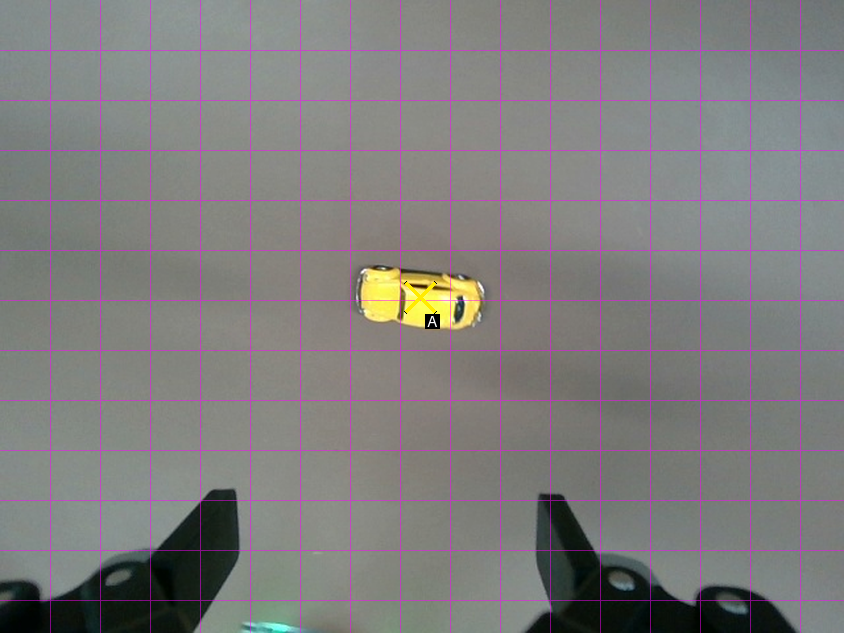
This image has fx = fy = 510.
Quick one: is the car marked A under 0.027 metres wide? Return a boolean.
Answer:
False
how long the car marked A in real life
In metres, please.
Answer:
Approx. 0.111 metres
